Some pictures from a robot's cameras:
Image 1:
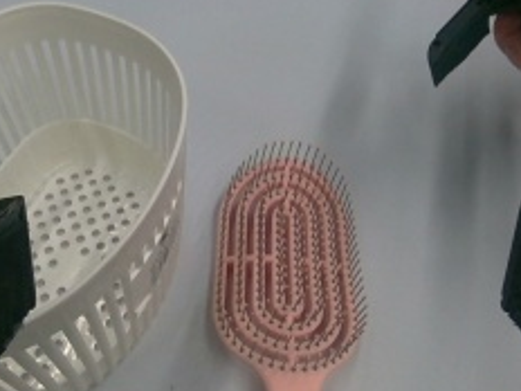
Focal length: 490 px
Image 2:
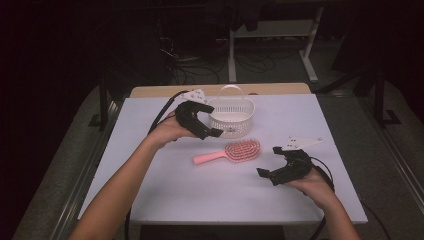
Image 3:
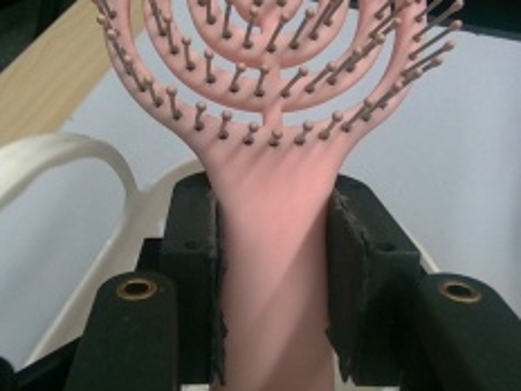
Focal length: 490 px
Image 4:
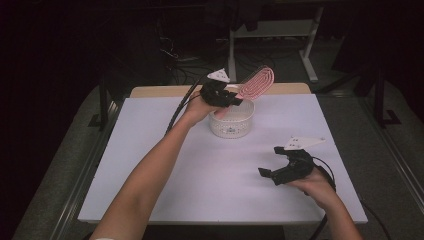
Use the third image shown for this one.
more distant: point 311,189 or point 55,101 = Point 55,101.
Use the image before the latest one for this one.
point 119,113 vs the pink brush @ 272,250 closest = The pink brush @ 272,250.
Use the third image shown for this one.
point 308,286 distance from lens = 0.083m.
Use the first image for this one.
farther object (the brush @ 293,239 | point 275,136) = Point 275,136.
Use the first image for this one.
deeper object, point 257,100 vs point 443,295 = Point 257,100.
